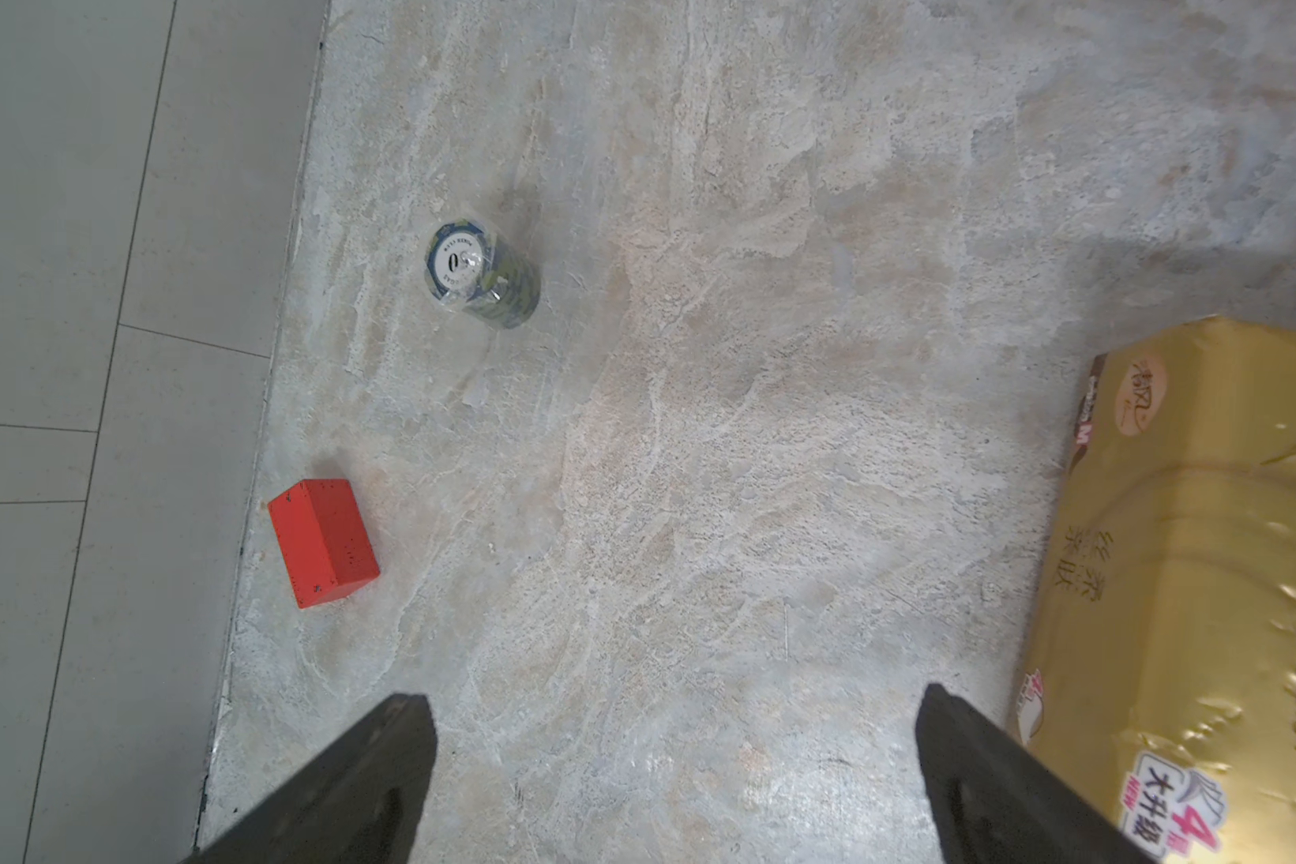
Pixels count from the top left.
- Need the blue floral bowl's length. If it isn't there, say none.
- none
